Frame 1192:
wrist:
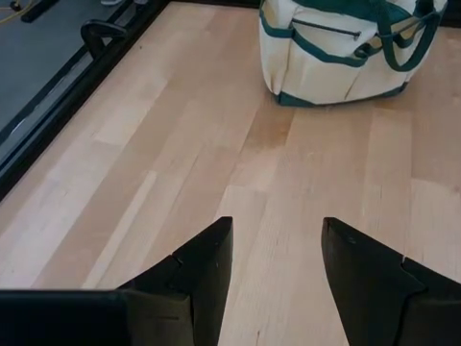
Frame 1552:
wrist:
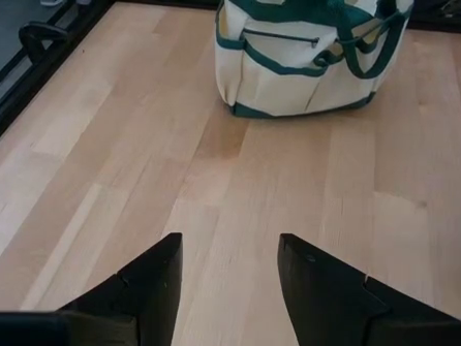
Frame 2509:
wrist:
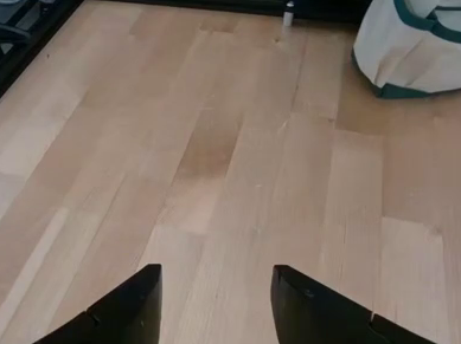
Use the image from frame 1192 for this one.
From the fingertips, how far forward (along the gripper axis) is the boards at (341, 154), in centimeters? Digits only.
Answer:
24.4
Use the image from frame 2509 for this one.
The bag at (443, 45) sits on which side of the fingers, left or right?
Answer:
right
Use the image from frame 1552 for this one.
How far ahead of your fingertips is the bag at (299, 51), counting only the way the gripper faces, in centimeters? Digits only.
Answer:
24.0
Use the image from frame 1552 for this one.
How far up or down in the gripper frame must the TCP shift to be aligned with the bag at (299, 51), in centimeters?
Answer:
up 7.0
